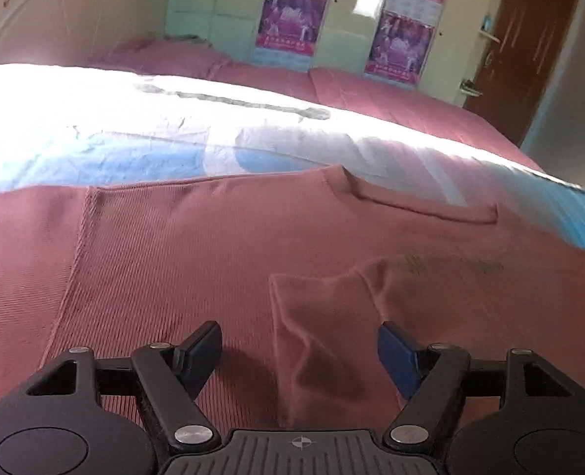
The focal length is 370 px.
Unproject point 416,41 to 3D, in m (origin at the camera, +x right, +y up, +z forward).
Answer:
(0.855, 1.369, 2.266)

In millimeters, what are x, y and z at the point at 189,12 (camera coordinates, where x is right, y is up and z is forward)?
(-649, 1400, 1981)

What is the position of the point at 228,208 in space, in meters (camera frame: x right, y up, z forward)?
(-0.042, 0.019, 0.244)

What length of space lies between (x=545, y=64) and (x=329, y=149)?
141.04 inches

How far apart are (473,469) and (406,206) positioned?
27.7 centimetres

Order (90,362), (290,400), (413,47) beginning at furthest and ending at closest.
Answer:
(413,47) → (290,400) → (90,362)

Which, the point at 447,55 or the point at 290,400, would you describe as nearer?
the point at 290,400

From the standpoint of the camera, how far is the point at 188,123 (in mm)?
370

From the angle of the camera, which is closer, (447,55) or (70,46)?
(70,46)

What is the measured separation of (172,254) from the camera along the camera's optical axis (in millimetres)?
198

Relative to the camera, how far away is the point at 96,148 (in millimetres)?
294

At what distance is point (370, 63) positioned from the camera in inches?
92.02

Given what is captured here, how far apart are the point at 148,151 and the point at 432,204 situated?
0.843 ft

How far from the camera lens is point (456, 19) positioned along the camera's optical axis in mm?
2169

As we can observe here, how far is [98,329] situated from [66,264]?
48mm

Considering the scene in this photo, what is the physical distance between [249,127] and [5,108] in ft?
0.96

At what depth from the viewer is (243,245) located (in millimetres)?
219

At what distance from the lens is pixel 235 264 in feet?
0.67

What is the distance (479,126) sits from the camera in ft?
5.35

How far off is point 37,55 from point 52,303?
0.98 m

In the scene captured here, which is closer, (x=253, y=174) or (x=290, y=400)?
(x=290, y=400)

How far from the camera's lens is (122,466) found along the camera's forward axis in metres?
0.05

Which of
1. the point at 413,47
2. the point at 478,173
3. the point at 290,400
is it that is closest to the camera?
the point at 290,400
